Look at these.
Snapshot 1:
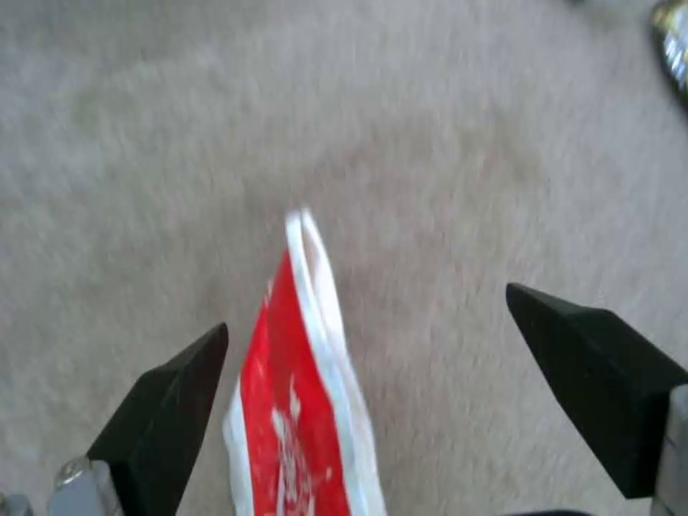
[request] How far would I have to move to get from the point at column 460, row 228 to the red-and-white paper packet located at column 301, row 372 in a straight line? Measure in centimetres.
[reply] roughly 17 centimeters
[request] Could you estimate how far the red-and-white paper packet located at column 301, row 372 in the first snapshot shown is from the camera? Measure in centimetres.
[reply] roughly 15 centimeters
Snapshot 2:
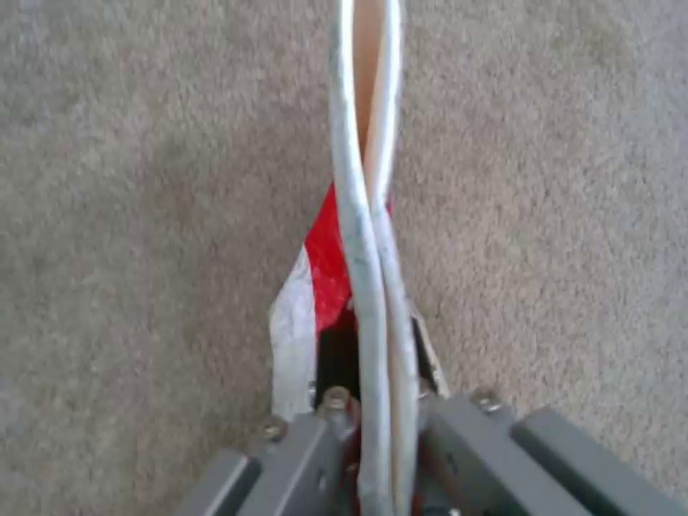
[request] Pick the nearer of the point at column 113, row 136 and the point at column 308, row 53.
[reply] the point at column 113, row 136
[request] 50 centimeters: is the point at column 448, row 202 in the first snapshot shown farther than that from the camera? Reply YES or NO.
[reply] NO
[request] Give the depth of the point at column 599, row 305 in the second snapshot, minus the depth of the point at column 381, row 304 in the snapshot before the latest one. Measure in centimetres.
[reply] -7 centimeters
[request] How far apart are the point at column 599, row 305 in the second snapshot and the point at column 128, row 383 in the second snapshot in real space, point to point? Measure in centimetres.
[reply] roughly 21 centimeters
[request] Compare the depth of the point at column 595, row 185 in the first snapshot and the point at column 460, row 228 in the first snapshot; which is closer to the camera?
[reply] the point at column 460, row 228 in the first snapshot
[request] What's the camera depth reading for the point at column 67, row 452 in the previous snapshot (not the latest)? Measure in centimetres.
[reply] roughly 18 centimeters
